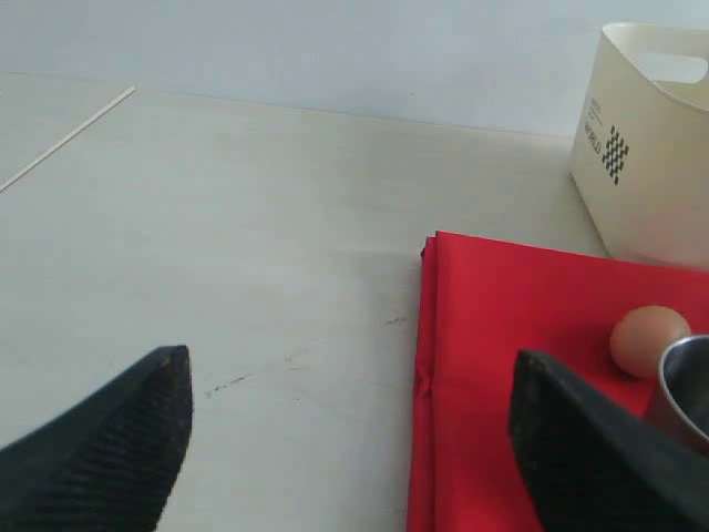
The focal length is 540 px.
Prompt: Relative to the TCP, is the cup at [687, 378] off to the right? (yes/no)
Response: yes

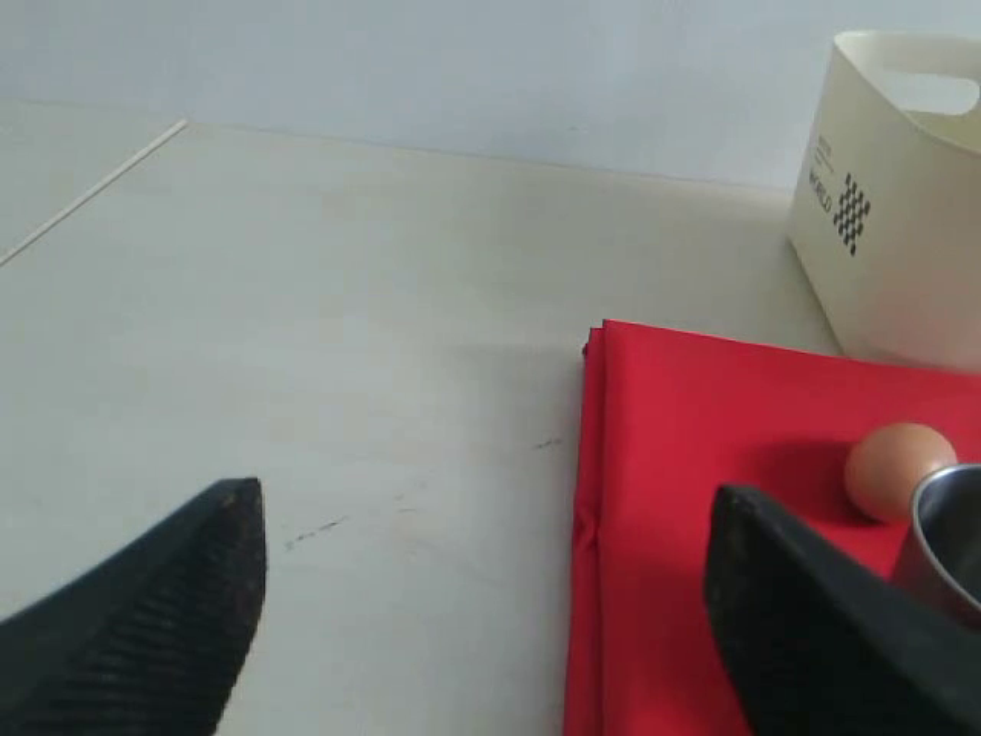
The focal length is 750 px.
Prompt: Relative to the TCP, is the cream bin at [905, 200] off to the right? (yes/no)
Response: yes

